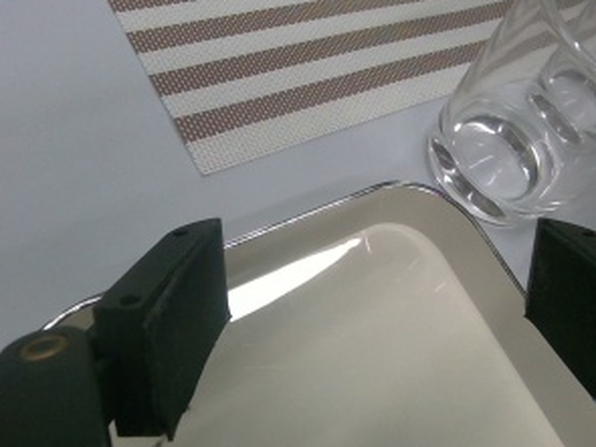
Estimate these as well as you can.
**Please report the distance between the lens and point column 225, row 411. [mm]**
131mm

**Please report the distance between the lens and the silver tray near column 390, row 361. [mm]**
148mm

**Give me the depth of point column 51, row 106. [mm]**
159mm

